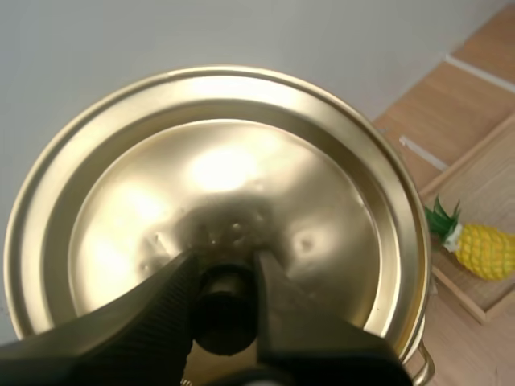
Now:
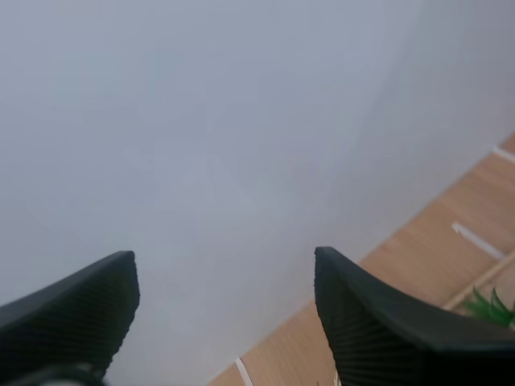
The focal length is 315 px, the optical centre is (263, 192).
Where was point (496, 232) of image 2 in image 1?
[442, 143]
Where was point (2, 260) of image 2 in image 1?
out of view
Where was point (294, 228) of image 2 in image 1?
hidden
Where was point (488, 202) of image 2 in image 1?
[437, 113]
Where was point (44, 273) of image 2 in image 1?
out of view
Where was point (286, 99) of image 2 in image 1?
out of view
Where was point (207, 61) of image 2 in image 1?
out of view
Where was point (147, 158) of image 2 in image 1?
out of view
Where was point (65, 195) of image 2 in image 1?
out of view
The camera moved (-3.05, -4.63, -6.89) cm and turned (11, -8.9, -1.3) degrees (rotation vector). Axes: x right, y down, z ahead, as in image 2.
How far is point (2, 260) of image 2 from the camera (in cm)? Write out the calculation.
Match in image 1: out of view, so can't triangulate
Depth by eye ~ 26.8 cm
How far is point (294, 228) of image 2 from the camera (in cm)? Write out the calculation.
Match in image 1: hidden, so can't triangulate
Depth by eye ~ 42.4 cm
